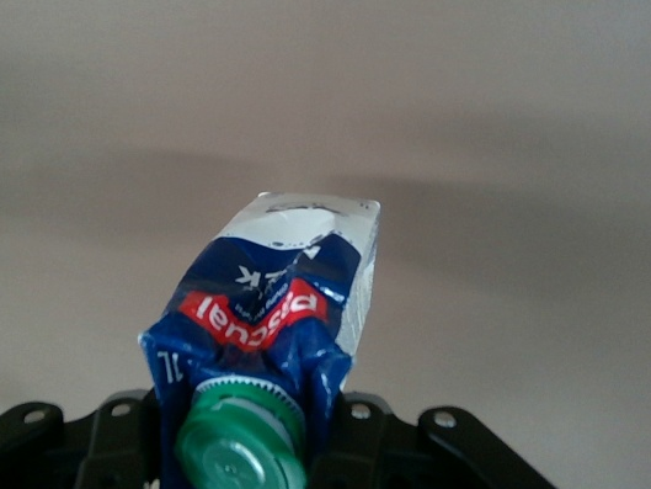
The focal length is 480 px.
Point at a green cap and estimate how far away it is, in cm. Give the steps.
Location: (240, 440)
Edges: (177, 435), (304, 435)
Span in pixels = 304 − 177 = 127 px
True span ≈ 3.0 cm
Depth = focal length × true span / span in pixels = 480 × 3.0 / 127 = 11.3 cm
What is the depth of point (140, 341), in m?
0.118
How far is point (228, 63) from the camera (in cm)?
41.5
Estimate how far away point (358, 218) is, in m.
0.221
